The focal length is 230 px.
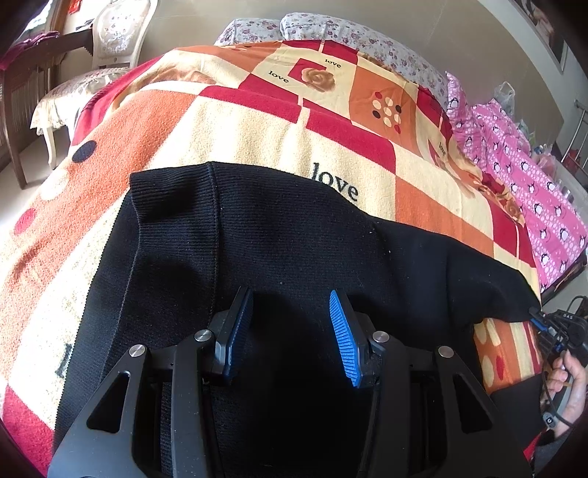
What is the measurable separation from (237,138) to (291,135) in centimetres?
5.9

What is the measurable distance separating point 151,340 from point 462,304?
0.22m

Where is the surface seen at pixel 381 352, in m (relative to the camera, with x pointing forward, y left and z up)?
(0.070, -0.033, -0.040)

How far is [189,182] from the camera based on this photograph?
4.91 inches

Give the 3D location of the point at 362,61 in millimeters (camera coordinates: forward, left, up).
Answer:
(603, -262, 652)

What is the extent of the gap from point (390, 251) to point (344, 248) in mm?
43

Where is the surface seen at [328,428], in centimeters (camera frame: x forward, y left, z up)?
(9.6, -2.2, -10.9)

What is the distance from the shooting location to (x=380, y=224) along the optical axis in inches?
6.59

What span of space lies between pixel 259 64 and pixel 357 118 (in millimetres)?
298

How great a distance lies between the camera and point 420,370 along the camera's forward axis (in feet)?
0.20

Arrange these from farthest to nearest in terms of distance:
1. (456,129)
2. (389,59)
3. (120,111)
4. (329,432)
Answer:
(456,129), (389,59), (120,111), (329,432)

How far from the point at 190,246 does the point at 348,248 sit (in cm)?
9.7

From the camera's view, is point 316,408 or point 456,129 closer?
point 316,408

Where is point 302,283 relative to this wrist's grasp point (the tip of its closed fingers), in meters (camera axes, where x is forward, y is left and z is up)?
(0.000, -0.007, 0.010)

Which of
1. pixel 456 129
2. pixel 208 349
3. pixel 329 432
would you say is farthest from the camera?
pixel 456 129

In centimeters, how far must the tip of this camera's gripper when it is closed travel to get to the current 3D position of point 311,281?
1.6

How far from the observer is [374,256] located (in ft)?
0.48

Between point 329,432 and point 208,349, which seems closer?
point 208,349

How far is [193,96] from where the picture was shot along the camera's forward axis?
0.21m

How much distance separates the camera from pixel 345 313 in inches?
3.86

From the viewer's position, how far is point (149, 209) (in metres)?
0.11

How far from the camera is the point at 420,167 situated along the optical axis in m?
0.27

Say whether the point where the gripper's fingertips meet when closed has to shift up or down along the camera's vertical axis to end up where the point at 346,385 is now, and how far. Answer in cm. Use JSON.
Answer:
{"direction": "down", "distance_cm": 5.2}

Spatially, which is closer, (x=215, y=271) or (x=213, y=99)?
(x=215, y=271)

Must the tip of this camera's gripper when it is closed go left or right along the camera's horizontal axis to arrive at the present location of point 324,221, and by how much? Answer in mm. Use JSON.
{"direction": "right", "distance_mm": 21}

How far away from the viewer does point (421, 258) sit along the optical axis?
156 mm

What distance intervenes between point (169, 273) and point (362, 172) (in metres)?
0.21
